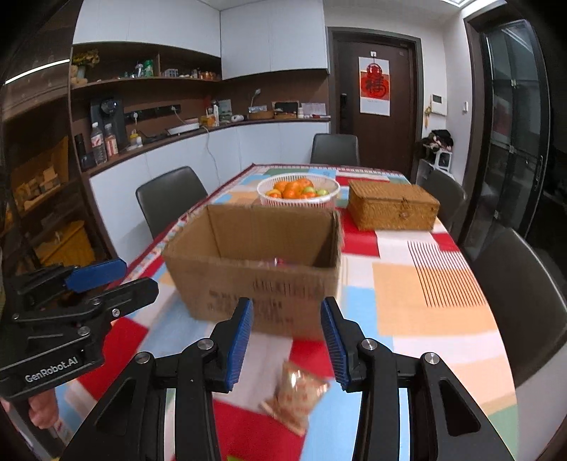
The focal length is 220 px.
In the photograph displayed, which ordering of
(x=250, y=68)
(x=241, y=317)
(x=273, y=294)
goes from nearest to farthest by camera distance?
(x=241, y=317)
(x=273, y=294)
(x=250, y=68)

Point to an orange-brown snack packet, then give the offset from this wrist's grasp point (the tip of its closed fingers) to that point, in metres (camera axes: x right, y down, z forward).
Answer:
[298, 390], offset (0.012, 0.131, 0.081)

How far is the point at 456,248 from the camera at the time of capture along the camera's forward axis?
1.540 ft

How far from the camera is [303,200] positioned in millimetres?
556

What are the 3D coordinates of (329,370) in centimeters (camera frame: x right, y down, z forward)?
(5.9, 17.6, 26.6)

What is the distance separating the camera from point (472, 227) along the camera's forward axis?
1.42 m

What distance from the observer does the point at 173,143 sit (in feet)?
3.80

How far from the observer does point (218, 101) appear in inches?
79.62

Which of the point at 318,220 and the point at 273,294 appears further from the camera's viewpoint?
the point at 318,220

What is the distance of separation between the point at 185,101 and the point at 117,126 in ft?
2.97

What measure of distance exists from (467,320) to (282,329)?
1.150 feet

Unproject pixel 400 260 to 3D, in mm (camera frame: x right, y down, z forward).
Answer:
(261, 38, 453)

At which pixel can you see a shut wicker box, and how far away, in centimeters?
(392, 209), 52.6 centimeters

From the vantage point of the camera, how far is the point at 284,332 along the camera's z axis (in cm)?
30.3

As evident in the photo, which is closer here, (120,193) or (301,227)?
(301,227)

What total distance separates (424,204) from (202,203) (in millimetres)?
755

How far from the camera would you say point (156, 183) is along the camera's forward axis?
0.84 meters

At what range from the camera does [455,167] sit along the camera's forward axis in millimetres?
1514

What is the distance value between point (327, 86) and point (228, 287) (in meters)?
2.23

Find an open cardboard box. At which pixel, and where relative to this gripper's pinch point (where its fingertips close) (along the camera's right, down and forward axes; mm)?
(254, 284), offset (-38, 9, 118)
